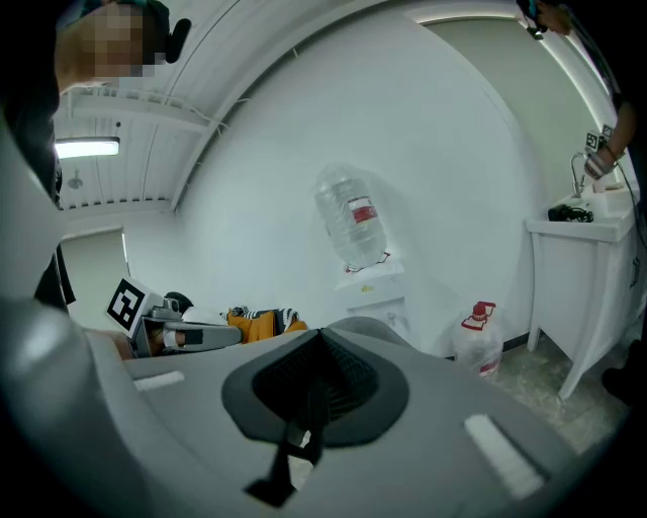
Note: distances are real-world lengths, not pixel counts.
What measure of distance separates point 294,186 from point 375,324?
1.02 m

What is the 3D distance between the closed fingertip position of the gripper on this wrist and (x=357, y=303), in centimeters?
57.6

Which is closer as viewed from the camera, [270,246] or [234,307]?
[270,246]

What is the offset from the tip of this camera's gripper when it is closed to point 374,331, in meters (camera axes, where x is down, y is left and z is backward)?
(0.180, -0.171, -0.333)

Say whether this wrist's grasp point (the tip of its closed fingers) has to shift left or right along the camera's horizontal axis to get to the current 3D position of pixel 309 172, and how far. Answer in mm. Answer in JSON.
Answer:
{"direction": "left", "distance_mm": 80}

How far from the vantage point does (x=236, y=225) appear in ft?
4.74

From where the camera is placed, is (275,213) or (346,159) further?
(275,213)

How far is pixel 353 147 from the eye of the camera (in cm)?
81.9

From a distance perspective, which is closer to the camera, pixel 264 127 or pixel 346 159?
pixel 346 159

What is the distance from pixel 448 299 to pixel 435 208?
20.50 inches

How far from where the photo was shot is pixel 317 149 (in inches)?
36.33

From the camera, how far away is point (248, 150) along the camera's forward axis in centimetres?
121.5

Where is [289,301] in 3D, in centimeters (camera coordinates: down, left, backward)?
(38.9, 28.3, -128.6)

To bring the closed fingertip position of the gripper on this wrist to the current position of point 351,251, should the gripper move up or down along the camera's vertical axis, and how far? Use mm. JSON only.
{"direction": "up", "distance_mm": 79}

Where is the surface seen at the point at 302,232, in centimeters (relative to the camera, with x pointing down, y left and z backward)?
(-18.3, 14.3, -110.8)

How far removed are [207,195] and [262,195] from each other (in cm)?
111.9

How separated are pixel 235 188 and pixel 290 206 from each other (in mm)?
778

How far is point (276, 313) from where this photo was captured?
1.30 meters

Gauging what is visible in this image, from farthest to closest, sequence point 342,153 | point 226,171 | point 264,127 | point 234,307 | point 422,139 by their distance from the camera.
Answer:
point 234,307 → point 226,171 → point 264,127 → point 342,153 → point 422,139

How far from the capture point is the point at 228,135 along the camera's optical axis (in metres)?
1.31

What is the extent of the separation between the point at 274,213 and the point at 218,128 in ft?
4.83

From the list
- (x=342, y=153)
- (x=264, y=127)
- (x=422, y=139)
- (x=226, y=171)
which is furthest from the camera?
(x=226, y=171)

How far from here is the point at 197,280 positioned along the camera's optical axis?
214.6cm

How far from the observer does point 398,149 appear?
71.0 cm

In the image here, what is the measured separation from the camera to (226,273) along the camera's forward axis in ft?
5.46

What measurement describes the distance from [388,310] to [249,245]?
1.31 metres

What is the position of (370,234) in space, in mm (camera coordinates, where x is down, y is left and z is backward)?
(-99, -208, -642)
